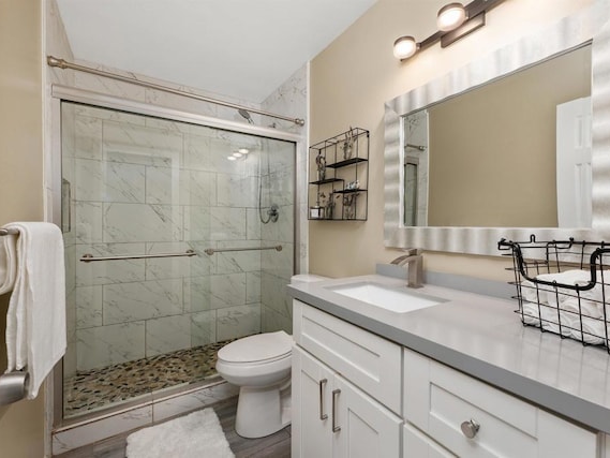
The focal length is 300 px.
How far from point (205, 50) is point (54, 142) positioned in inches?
46.0

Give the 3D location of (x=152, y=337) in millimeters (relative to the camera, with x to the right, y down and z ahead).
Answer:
(-1166, 834, 2353)

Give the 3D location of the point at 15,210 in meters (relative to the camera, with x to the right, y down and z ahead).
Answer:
(-0.98, -0.06, 1.06)

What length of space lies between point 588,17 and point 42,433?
2711 mm

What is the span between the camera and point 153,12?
1820 millimetres

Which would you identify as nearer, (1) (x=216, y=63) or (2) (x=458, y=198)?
(2) (x=458, y=198)

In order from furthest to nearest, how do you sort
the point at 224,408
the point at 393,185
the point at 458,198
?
the point at 224,408 → the point at 393,185 → the point at 458,198

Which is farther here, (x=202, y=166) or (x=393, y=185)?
(x=202, y=166)

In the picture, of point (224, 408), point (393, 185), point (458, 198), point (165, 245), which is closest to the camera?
point (458, 198)

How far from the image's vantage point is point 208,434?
1696 mm

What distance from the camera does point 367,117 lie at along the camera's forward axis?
174cm

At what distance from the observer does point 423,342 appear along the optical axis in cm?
71

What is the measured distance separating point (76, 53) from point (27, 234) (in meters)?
2.23

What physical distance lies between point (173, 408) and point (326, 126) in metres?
2.09

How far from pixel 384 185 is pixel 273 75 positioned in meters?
1.55

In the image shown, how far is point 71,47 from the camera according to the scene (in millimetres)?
2229

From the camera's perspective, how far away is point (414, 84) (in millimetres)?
1453

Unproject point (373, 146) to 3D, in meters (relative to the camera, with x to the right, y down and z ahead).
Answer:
(0.40, -0.47, 1.70)

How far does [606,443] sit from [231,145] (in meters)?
2.45

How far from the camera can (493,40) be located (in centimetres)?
113

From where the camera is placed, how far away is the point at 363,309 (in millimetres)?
939

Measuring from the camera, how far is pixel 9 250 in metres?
0.79

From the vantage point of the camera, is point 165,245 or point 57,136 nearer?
point 57,136
